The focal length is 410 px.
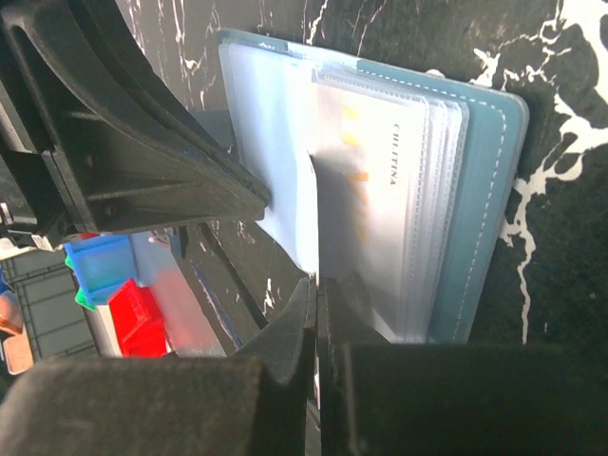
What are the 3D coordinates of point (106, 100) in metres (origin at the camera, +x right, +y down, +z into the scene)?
(-0.073, -0.048, 0.157)

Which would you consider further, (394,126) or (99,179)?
(99,179)

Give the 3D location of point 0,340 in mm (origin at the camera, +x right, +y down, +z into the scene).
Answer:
(-1816, 675, 2531)

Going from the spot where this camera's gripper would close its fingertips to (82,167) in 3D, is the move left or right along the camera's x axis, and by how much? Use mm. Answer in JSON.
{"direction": "left", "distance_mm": 98}

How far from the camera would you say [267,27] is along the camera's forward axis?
0.18 metres

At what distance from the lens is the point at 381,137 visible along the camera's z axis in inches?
4.77

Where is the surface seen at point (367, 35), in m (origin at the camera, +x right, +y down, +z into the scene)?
(0.020, -0.060, 0.129)

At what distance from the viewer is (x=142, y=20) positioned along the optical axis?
1.086ft

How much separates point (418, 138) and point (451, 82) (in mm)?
16

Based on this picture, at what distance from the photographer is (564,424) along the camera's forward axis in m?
0.03

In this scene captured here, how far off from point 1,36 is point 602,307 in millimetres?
187

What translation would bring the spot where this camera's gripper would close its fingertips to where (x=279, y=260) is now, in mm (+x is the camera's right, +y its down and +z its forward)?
(-19, -2, 92)

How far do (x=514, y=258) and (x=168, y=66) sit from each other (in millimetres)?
284

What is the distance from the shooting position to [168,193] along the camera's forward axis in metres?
0.20

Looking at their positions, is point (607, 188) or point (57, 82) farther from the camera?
point (57, 82)

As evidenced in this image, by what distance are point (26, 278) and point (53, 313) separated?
0.31 m

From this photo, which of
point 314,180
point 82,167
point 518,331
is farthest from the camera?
point 82,167

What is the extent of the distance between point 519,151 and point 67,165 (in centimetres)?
16.2

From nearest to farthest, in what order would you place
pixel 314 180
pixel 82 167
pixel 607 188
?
pixel 607 188 → pixel 314 180 → pixel 82 167

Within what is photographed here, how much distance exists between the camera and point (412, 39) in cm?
11.4

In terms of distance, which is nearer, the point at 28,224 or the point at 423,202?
the point at 423,202

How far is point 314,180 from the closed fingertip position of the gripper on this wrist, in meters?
0.04

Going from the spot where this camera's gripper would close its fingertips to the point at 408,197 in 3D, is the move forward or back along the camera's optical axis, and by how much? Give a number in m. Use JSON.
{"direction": "back", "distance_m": 0.029}

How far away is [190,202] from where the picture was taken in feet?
0.66

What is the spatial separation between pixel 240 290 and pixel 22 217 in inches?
7.17

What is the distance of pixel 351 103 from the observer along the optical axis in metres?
0.13

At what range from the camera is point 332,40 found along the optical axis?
14.3 centimetres
